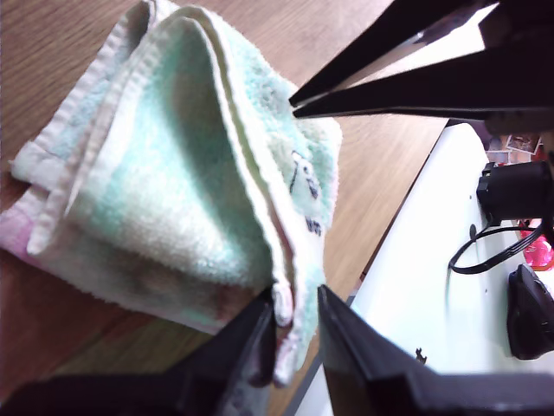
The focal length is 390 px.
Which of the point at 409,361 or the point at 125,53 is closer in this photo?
the point at 409,361

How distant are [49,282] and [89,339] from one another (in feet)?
0.090

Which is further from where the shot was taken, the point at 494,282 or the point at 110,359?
the point at 494,282

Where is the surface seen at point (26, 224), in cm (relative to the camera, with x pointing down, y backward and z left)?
(0.4, -13.5, 8.8)

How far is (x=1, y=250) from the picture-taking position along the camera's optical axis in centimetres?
13.5

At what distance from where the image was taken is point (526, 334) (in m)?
0.451

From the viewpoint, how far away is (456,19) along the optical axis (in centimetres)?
13.4

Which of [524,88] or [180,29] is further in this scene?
[180,29]

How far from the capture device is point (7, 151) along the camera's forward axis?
137mm

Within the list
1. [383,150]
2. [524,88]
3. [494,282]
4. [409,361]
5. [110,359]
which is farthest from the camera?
[494,282]

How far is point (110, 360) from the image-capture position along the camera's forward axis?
0.159 meters

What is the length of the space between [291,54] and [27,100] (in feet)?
0.493

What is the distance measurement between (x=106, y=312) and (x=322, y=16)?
0.734 feet

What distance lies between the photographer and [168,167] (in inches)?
5.15

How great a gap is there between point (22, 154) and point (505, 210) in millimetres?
434

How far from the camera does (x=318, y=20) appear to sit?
0.854ft

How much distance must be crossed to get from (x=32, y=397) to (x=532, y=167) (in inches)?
18.22

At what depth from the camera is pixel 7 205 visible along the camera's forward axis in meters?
0.137

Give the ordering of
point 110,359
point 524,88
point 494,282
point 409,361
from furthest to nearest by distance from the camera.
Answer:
point 494,282, point 110,359, point 524,88, point 409,361

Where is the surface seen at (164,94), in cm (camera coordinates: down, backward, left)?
(-4.2, -13.9, 4.2)

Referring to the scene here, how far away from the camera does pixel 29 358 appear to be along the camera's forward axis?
139 mm

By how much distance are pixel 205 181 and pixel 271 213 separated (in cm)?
2.7

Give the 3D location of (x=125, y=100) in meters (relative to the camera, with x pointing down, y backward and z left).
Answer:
(-0.038, -0.132, 0.053)
